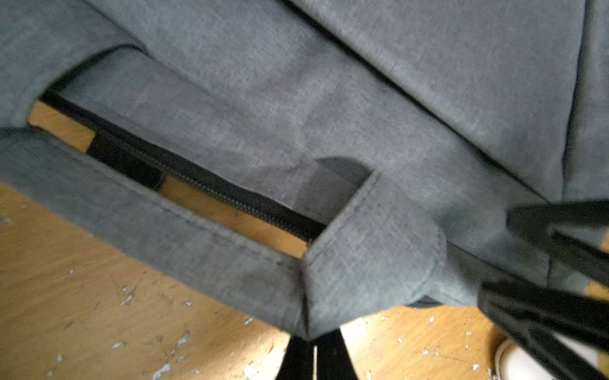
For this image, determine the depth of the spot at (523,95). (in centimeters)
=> approximately 11.4 cm
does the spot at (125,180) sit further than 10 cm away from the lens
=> no
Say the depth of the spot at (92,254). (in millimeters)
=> approximately 110 mm
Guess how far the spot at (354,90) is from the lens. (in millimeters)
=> approximately 97 mm
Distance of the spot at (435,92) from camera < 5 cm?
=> no
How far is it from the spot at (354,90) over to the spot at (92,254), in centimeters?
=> approximately 15.3 cm
